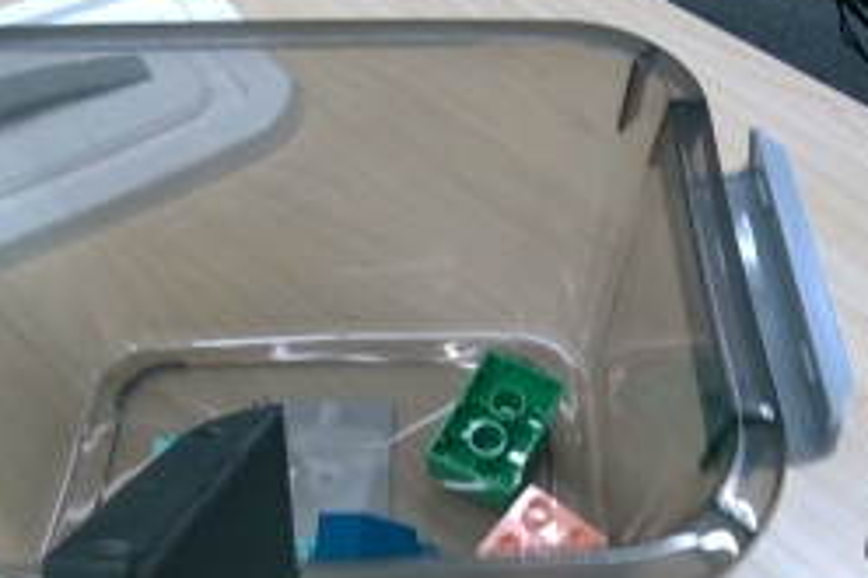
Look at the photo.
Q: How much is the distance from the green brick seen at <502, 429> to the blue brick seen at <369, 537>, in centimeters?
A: 6.2 cm
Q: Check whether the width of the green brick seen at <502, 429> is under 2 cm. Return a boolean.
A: false
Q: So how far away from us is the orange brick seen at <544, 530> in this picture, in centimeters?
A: 24.6 cm
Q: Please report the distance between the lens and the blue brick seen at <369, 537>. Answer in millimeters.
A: 237 mm
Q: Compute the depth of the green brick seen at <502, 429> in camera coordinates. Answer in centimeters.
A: 27.0 cm
